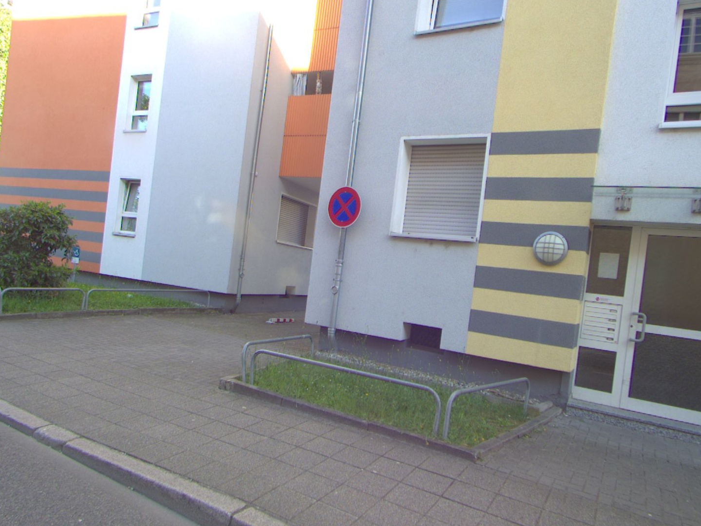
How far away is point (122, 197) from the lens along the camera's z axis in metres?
13.7

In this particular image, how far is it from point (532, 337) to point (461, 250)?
4.58 feet

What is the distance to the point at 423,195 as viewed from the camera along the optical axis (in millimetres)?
7062

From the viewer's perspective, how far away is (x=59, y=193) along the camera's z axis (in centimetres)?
1463

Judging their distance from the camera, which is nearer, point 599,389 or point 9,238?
point 599,389

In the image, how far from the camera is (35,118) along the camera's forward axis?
15.3m

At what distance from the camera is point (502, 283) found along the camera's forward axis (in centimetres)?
611

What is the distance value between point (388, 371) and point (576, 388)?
2387 mm

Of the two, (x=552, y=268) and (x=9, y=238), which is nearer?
(x=552, y=268)

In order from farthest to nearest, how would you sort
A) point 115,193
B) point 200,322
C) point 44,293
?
1. point 115,193
2. point 200,322
3. point 44,293

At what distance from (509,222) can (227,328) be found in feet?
20.0

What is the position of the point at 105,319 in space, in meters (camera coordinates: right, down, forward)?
(-4.67, 1.04, 9.12)

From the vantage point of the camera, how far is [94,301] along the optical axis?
989 cm

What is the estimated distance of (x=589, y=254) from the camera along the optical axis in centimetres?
591

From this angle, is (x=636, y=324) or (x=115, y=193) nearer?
(x=636, y=324)

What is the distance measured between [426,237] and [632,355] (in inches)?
112

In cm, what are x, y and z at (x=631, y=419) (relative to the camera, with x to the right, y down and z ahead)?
(316, 169, 539)

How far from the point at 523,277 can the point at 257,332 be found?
559 cm

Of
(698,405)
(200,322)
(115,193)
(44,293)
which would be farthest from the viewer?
(115,193)

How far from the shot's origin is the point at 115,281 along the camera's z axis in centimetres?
1368

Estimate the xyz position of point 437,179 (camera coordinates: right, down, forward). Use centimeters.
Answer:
(125, -114, 699)

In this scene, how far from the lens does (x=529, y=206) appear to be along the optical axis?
19.8ft

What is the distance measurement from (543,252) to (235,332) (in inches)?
234
